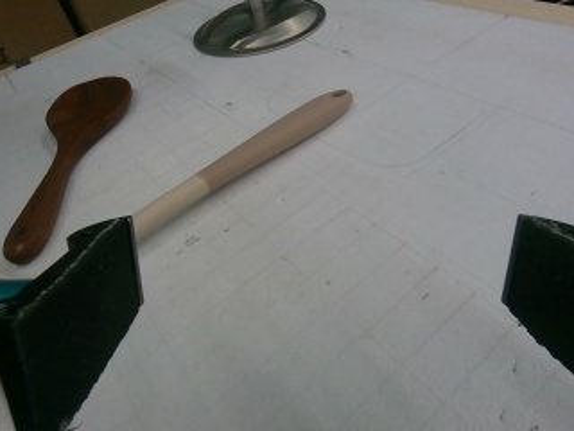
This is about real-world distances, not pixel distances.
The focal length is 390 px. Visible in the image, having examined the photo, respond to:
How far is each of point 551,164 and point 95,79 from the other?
377 mm

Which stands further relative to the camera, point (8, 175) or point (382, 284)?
point (8, 175)

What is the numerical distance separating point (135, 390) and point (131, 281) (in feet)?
0.356

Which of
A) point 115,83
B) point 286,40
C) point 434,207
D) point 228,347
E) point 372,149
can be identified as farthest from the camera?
point 286,40

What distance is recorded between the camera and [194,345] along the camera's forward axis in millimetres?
178

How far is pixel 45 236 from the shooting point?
0.779 ft

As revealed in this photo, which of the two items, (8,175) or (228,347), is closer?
(228,347)

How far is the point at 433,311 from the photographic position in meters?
0.170

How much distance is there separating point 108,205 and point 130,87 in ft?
0.469

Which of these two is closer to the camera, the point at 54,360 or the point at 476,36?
the point at 54,360

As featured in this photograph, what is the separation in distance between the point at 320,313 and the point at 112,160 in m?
0.207

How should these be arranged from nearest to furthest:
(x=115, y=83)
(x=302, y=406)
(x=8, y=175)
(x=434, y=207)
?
(x=302, y=406) → (x=434, y=207) → (x=8, y=175) → (x=115, y=83)

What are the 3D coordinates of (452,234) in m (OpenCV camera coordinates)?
(0.083, 0.009, 0.196)

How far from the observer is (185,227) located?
23.1 centimetres

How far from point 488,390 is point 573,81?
231 mm

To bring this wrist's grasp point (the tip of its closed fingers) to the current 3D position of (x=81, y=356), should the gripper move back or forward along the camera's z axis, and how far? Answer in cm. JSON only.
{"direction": "back", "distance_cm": 4.6}

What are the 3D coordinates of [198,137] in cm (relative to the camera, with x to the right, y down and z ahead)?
(-6.8, -5.9, 29.6)

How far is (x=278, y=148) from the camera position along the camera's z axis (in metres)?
0.254

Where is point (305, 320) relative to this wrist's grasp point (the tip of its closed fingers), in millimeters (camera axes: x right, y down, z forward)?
(2, 41, 65)

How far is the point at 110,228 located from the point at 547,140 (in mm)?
248

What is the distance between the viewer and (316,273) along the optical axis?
194 mm

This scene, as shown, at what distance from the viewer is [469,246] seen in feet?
0.623

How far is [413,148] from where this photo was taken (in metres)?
0.246

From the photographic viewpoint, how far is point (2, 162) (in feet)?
1.053

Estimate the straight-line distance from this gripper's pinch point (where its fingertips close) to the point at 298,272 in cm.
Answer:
8.6

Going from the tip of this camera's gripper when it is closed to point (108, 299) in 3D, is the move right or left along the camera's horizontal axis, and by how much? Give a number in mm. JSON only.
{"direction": "left", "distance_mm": 41}

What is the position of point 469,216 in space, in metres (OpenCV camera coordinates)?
(0.094, 0.000, 0.202)
